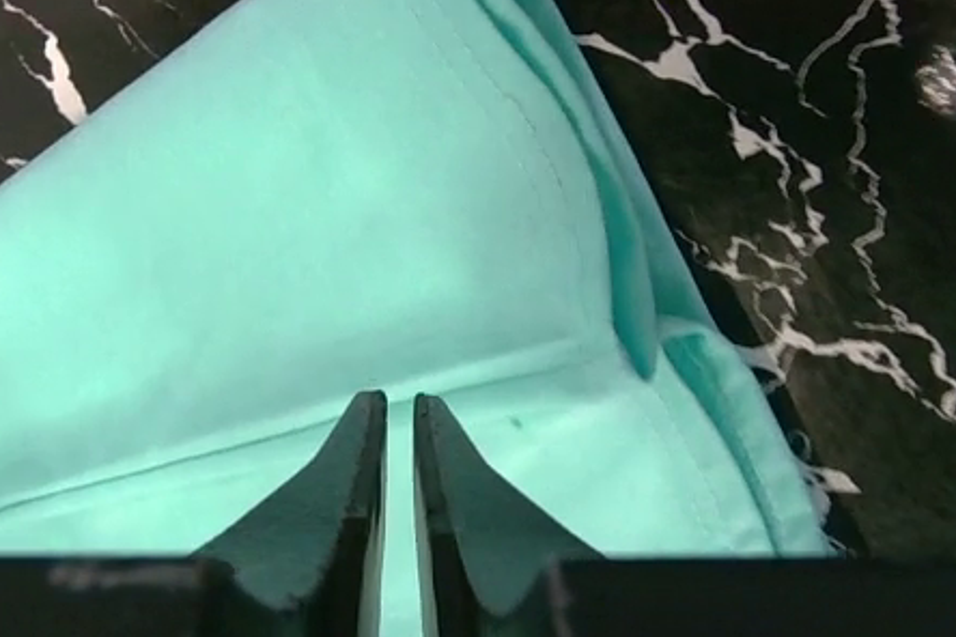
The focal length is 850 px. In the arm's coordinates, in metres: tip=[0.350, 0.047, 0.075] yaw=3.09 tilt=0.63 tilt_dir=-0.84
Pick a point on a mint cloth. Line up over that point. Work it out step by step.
Mint cloth: pixel (377, 186)
Going straight down, the gripper lands at: (509, 294)
Error right in the image ≈ -0.033 m
Error up in the image ≈ 0.022 m
Image right, in the arm's axes = (cos(yaw), sin(yaw)) = (cos(3.09), sin(3.09)) = (-0.999, 0.052)
Image up, in the arm's axes = (-sin(yaw), cos(yaw)) = (-0.052, -0.999)
Move = error right × image right + error up × image up = -0.033 × (-0.999, 0.052) + 0.022 × (-0.052, -0.999) = (0.032, -0.024) m
Goal = tip + move = (0.350, 0.047) + (0.032, -0.024) = (0.382, 0.023) m
Length of the move = √(0.032² + (-0.024)²) = 0.040 m
Already lined up (within 0.02 m)? 0.040 ≥ 0.02, so no
